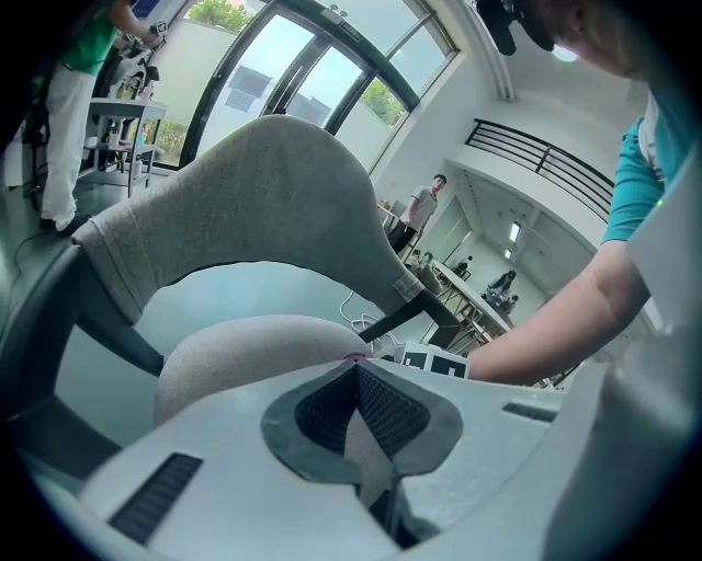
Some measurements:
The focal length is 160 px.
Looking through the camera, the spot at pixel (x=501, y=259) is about 14.1ft away.
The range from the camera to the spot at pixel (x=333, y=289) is 4.5ft.
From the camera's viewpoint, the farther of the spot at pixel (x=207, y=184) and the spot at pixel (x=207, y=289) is the spot at pixel (x=207, y=289).
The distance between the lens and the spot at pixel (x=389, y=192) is 8.8ft.
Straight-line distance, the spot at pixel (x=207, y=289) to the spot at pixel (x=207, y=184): 2.7ft.
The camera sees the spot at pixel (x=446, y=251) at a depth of 18.3ft.
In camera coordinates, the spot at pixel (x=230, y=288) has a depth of 2.6ft.
